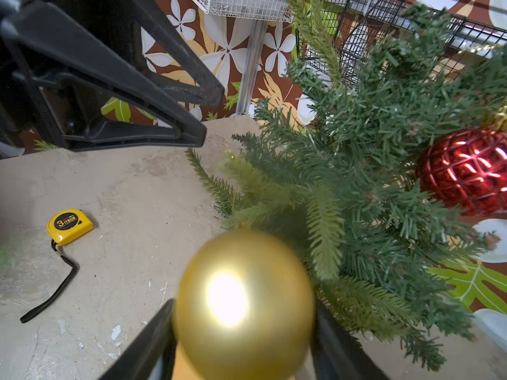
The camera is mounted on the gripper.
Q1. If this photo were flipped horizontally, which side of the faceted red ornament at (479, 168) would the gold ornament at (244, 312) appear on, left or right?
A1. Right

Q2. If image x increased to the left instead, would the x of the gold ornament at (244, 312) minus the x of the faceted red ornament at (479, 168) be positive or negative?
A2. Positive

